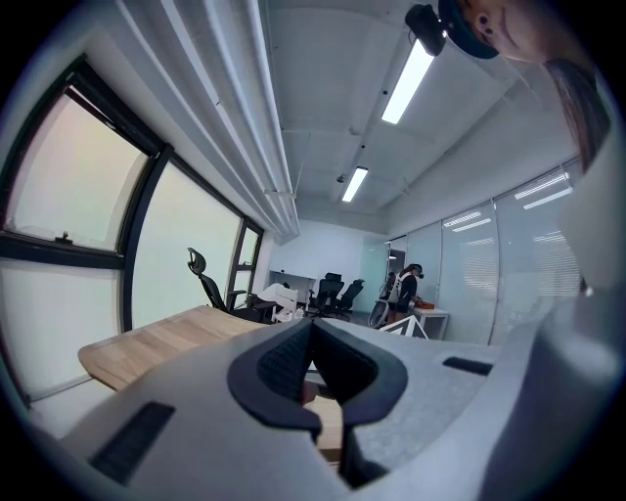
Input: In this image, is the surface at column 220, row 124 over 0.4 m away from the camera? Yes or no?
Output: Yes
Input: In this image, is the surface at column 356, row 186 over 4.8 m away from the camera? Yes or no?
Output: No
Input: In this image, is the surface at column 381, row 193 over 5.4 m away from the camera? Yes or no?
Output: No
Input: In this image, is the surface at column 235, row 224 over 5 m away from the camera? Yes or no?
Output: No
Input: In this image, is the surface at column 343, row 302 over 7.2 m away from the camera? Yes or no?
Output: No
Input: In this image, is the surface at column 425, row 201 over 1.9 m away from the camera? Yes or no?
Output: Yes
